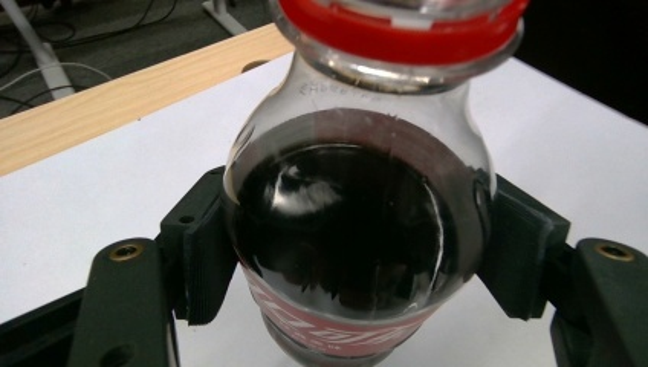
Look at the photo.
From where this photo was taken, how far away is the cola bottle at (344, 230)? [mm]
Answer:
Approx. 66 mm
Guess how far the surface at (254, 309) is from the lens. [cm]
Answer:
Approx. 20.2 cm
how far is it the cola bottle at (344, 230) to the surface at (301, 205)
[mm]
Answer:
Approx. 10 mm
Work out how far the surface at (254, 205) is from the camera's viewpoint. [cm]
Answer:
Approx. 7.3 cm
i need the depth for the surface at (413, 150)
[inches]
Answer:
Approx. 2.5 in
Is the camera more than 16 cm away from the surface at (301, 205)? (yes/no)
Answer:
No
